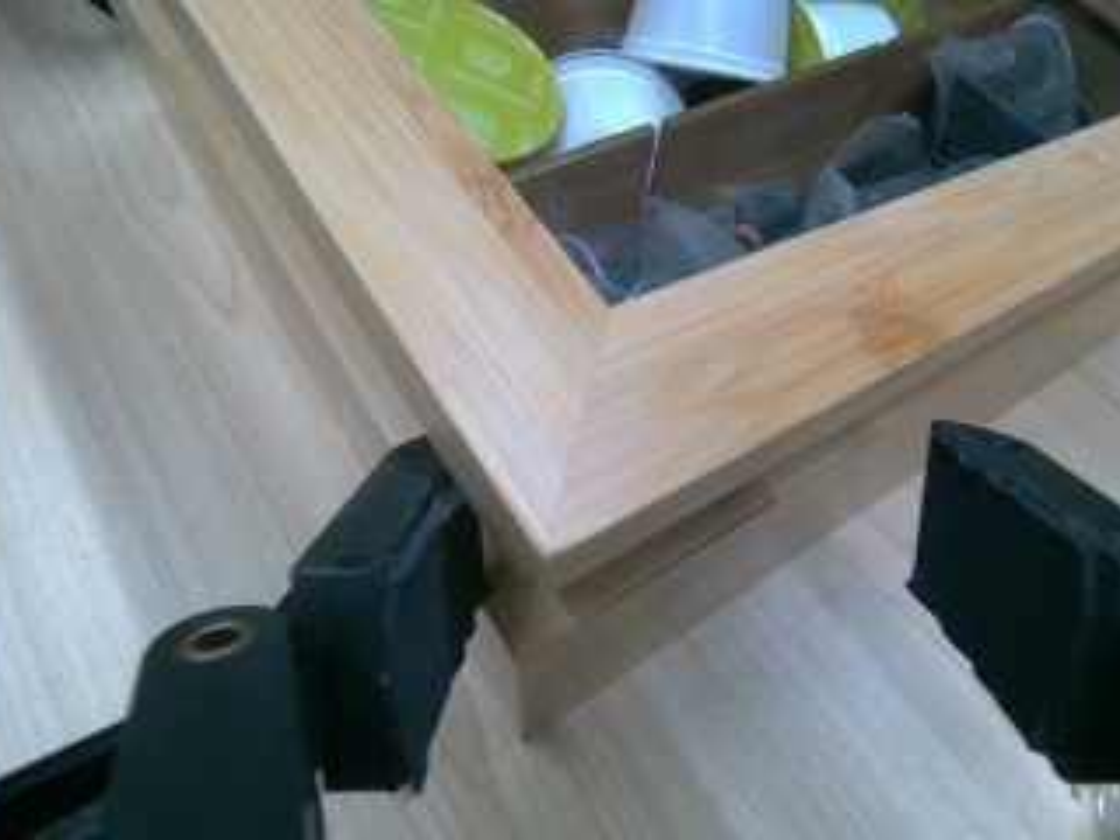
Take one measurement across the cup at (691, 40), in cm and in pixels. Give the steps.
True size ≈ 4.2 cm
Endpoints: (624, 40), (785, 40)
Size in the image = 785 - 624 = 161 px
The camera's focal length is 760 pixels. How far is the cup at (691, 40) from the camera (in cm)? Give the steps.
Distance = focal length × true size / size in the image = 760 × 4.2 / 161 = 19.8 cm
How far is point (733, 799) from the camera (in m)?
0.163
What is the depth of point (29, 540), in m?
0.171
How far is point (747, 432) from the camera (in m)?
0.081
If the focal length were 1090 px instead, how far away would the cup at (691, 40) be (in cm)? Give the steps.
Distance = focal length × true size / size in the image = 1090 × 4.2 / 161 = 28.4 cm
